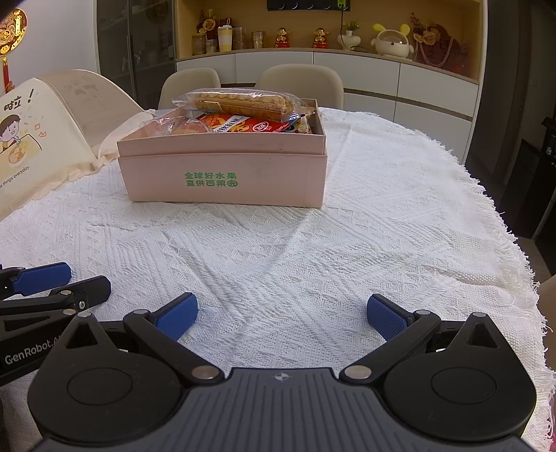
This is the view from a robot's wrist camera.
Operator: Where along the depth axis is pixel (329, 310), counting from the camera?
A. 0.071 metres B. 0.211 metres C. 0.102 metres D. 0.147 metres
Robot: D
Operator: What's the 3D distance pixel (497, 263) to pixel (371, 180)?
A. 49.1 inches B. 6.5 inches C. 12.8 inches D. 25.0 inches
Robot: B
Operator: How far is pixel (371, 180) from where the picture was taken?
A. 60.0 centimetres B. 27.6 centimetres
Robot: B
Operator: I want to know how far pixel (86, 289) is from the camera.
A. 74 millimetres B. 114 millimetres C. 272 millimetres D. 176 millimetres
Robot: B
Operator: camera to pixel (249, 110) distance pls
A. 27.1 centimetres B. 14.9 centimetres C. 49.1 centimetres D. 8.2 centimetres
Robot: A
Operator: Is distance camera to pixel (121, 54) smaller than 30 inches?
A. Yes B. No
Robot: B
